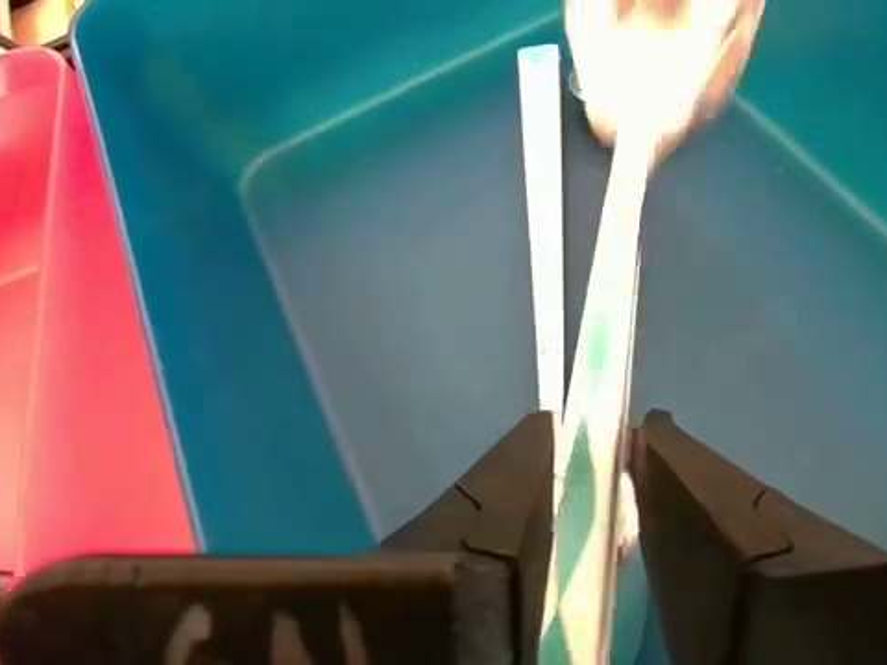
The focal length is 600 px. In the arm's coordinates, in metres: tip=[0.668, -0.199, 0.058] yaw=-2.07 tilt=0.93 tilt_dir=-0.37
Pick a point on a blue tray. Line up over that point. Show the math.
Blue tray: pixel (880, 303)
Going straight down, the gripper lands at: (604, 505)
Error right in the picture ≈ 0.076 m
Error up in the picture ≈ 0.049 m
Picture right, in the arm's axes = (cos(yaw), sin(yaw)) = (cos(-2.07), sin(-2.07)) = (-0.479, -0.878)
Picture up, in the arm's axes = (-sin(yaw), cos(yaw)) = (0.878, -0.479)
Move = error right × picture right + error up × picture up = 0.076 × (-0.479, -0.878) + 0.049 × (0.878, -0.479) = (0.007, -0.090) m
Goal = tip + move = (0.668, -0.199) + (0.007, -0.090) = (0.675, -0.289) m
Length of the move = √(0.007² + (-0.090)²) = 0.090 m
Already lined up (within 0.02 m)? 0.090 ≥ 0.02, so no
